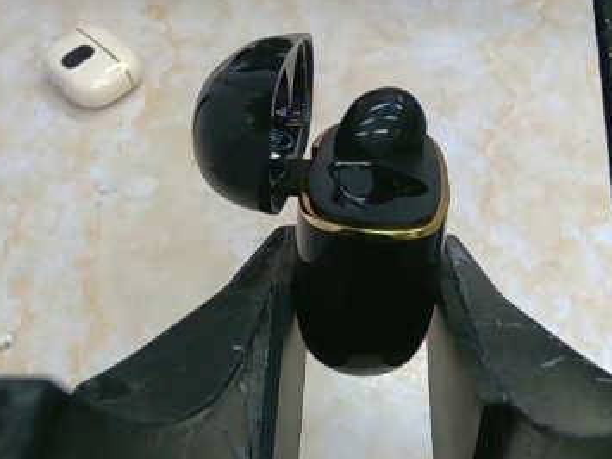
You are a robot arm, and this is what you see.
Calculate the distance from the black case seen at (362,313) to the point at (102,16). (in mm) A rough figure will do. Digits only.
414
How much distance separates the camera from the point at (88,342)? (in mm) A rough figure will do. Digits only.
354
Tell me which of the point at (605,447) and the black case seen at (362,313) sits nearer to the lens.
point at (605,447)
At what distance from the camera does the point at (31,358) appear? (in mm) A rough figure will do. Digits only.
351
Which of the point at (93,166) and the point at (433,176) is the camera farther from?
point at (93,166)
